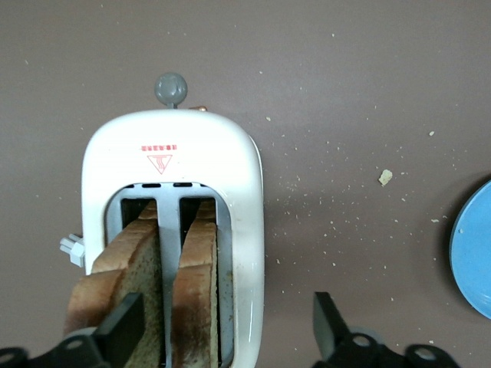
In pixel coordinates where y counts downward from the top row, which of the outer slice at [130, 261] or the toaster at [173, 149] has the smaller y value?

the toaster

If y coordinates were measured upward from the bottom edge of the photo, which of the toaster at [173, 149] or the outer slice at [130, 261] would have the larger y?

the toaster

